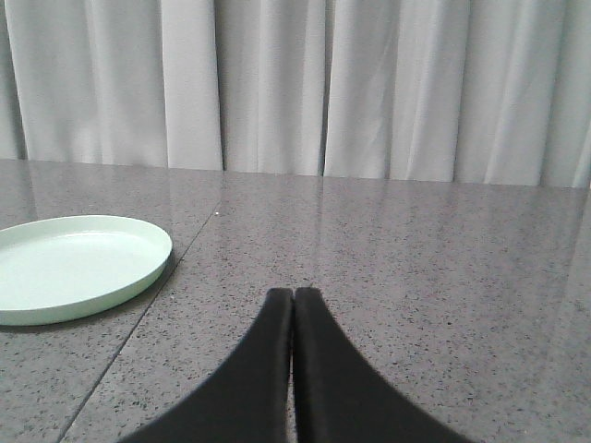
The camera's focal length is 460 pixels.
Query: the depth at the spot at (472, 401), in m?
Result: Estimated at 0.286 meters.
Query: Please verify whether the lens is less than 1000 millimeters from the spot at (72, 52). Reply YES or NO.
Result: YES
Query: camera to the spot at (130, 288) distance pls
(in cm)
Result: Estimated at 36.9 centimeters.
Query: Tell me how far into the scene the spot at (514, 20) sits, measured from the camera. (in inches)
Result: I'd say 27.6 inches.
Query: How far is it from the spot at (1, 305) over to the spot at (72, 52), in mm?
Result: 534 millimeters or so.
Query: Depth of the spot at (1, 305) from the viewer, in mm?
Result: 364 millimeters or so.
